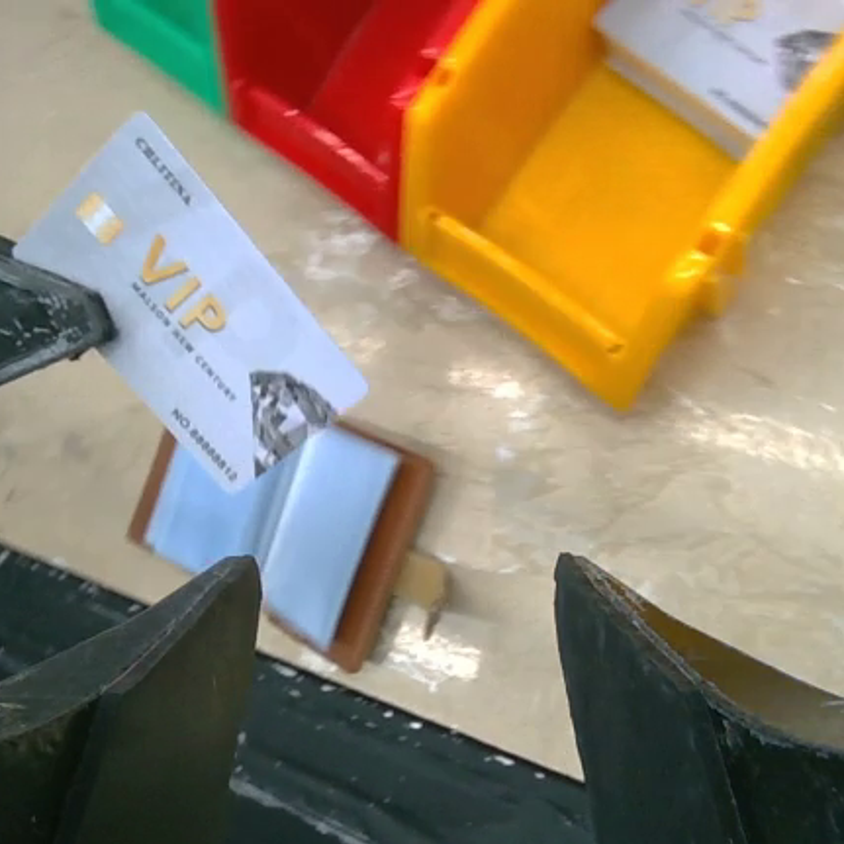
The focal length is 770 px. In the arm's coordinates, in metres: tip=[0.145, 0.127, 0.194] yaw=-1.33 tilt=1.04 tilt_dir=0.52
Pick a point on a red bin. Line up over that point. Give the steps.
Red bin: pixel (322, 73)
Where the gripper would land: (600, 568)
Offset right in the image ≈ -0.124 m
Offset up in the image ≈ 0.242 m
Image right, in the arm's axes = (cos(yaw), sin(yaw)) = (cos(-1.33), sin(-1.33)) = (0.238, -0.971)
Image up, in the arm's axes = (-sin(yaw), cos(yaw)) = (0.971, 0.238)
Move = offset right * image right + offset up * image up = -0.124 * (0.238, -0.971) + 0.242 * (0.971, 0.238) = (0.205, 0.178) m
Goal = tip + move = (0.145, 0.127) + (0.205, 0.178) = (0.350, 0.305) m
Length of the move = sqrt(0.205^2 + 0.178^2) = 0.271 m
Already lined up (within 0.02 m)? 0.271 >= 0.02, so no
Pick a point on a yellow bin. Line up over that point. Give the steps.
Yellow bin: pixel (564, 200)
Where the gripper would land: (600, 568)
Offset right in the image ≈ -0.009 m
Offset up in the image ≈ 0.157 m
Image right, in the arm's axes = (cos(yaw), sin(yaw)) = (cos(-1.33), sin(-1.33)) = (0.238, -0.971)
Image up, in the arm's axes = (-sin(yaw), cos(yaw)) = (0.971, 0.238)
Move = offset right * image right + offset up * image up = -0.009 * (0.238, -0.971) + 0.157 * (0.971, 0.238) = (0.150, 0.046) m
Goal = tip + move = (0.145, 0.127) + (0.150, 0.046) = (0.295, 0.173) m
Length of the move = sqrt(0.150^2 + 0.046^2) = 0.157 m
Already lined up (within 0.02 m)? 0.157 >= 0.02, so no
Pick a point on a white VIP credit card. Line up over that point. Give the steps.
White VIP credit card: pixel (218, 343)
Where the gripper would land: (600, 568)
Offset right in the image ≈ -0.056 m
Offset up in the image ≈ 0.056 m
Image right, in the arm's axes = (cos(yaw), sin(yaw)) = (cos(-1.33), sin(-1.33)) = (0.238, -0.971)
Image up, in the arm's axes = (-sin(yaw), cos(yaw)) = (0.971, 0.238)
Move = offset right * image right + offset up * image up = -0.056 * (0.238, -0.971) + 0.056 * (0.971, 0.238) = (0.041, 0.068) m
Goal = tip + move = (0.145, 0.127) + (0.041, 0.068) = (0.186, 0.195) m
Length of the move = sqrt(0.041^2 + 0.068^2) = 0.079 m
Already lined up (within 0.02 m)? 0.079 >= 0.02, so no
